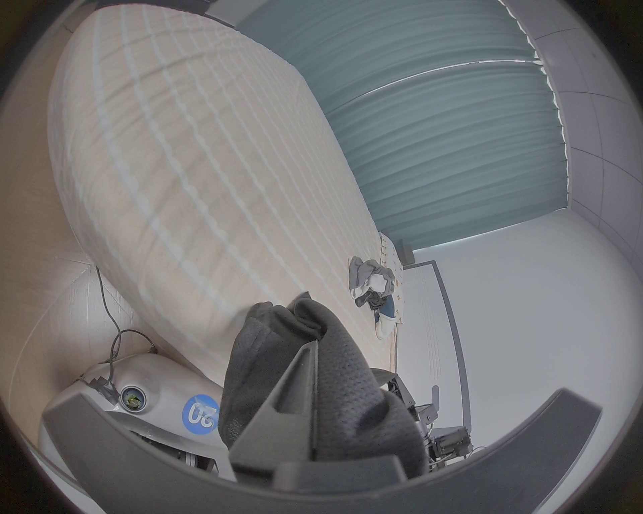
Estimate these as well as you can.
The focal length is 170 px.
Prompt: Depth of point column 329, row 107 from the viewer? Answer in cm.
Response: 129.2 centimetres.

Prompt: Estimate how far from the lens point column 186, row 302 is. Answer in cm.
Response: 19.1 centimetres.

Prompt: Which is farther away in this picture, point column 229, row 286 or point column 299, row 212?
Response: Point column 299, row 212.

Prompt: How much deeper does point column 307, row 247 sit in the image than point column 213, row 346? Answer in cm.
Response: 26.3 centimetres.

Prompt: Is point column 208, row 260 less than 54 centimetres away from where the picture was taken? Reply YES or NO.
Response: YES.

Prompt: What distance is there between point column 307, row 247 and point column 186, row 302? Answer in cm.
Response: 32.5 centimetres.

